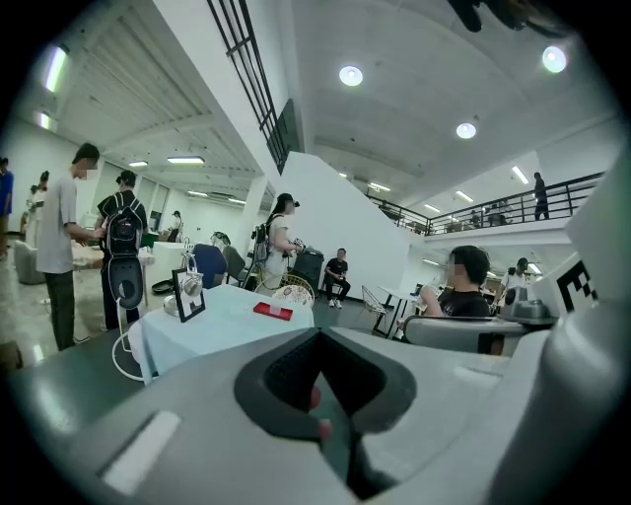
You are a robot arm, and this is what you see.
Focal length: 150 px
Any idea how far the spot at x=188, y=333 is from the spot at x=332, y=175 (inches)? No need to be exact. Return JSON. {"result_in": 161}
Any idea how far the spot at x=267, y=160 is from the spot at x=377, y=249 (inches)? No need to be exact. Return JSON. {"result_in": 128}
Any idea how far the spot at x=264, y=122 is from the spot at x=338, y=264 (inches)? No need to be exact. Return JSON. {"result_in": 130}
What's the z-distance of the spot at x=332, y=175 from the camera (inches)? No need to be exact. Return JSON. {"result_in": 143}
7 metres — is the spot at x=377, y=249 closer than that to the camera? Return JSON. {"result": true}
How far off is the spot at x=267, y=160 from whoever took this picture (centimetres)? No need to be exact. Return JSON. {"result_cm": 262}
